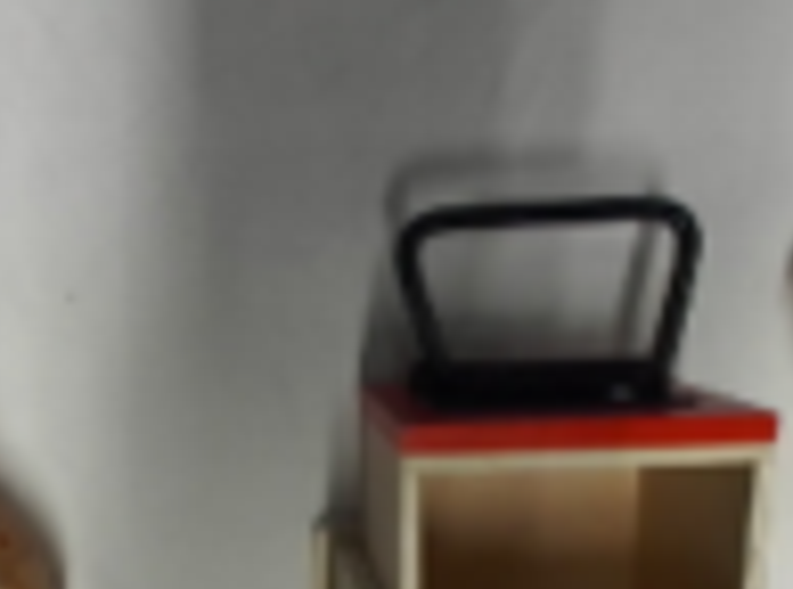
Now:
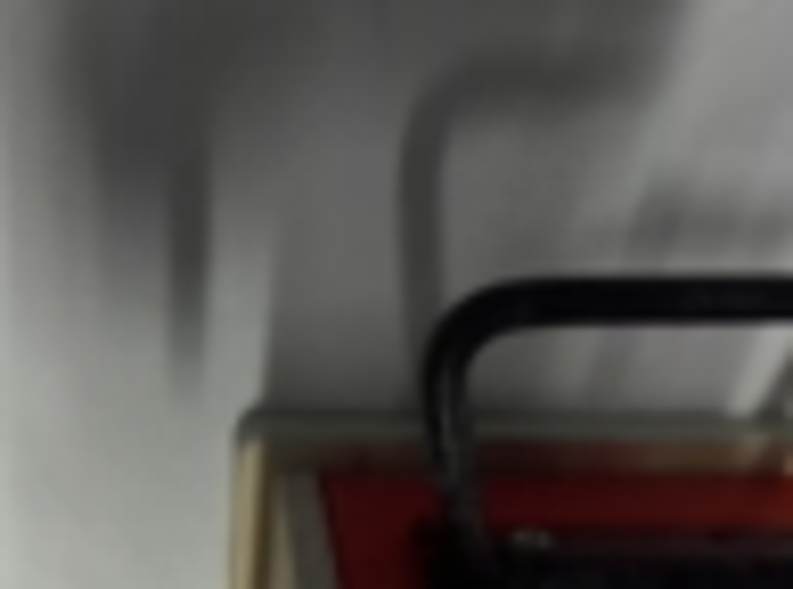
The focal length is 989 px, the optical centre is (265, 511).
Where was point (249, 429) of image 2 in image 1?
[320, 528]
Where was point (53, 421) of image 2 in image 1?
[212, 528]
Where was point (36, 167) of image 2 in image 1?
[215, 392]
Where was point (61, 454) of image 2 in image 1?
[215, 548]
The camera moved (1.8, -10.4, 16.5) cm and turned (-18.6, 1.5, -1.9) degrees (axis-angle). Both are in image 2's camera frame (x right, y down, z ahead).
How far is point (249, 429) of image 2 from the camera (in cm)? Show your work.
In image 1: (320, 528)
Lens distortion: small
Without the rotation = (320, 528) rotated by (18.6, -1.5, 1.9) degrees = (301, 199)
Shift in y = 199 - 429 = -230 px
Pixels from centre = 199 - 511 = -312 px
Depth = (focal length * move down - pixels from centre * move ahead) / shift = (989 * (-10.4) - (-312) * 16.5) / (-230) = (-10285.6 - (-5148)) / (-230) = -5137.6 / (-230) = 22.3 cm
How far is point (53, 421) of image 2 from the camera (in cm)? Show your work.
In image 1: (212, 528)
Lens distortion: small
Without the rotation = (212, 528) rotated by (18.6, -1.5, 1.9) degrees = (187, 194)
Shift in y = 194 - 421 = -227 px
Pixels from centre = 194 - 511 = -317 px
Depth = (focal length * move down - pixels from centre * move ahead) / shift = (989 * (-10.4) - (-317) * 16.5) / (-227) = (-10285.6 - (-5230.5)) / (-227) = -5055.1 / (-227) = 22.3 cm
